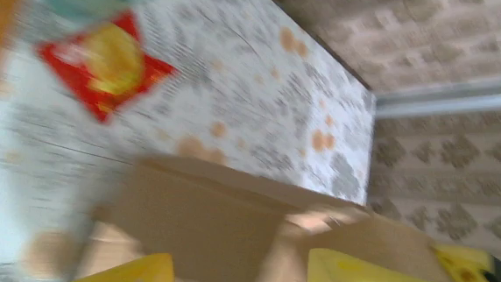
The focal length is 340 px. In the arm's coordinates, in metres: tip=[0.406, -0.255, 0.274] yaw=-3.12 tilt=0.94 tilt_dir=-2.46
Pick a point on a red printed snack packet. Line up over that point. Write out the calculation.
Red printed snack packet: at (102, 63)
Spot straight below the gripper: (5, 204)
Error right in the picture ≈ 0.066 m
Error up in the picture ≈ 0.121 m
Picture right, in the arm's axes = (cos(yaw), sin(yaw)) = (cos(-3.12), sin(-3.12)) = (-1.000, -0.022)
Picture up, in the arm's axes = (-sin(yaw), cos(yaw)) = (0.022, -1.000)
Move = error right × picture right + error up × picture up = 0.066 × (-1.000, -0.022) + 0.121 × (0.022, -1.000) = (-0.063, -0.122) m
Target = tip + move = (0.406, -0.255) + (-0.063, -0.122) = (0.343, -0.377) m
Length of the move = √((-0.063)² + (-0.122)²) = 0.137 m
Lined up already (within 0.02 m)? 0.137 ≥ 0.02, so no
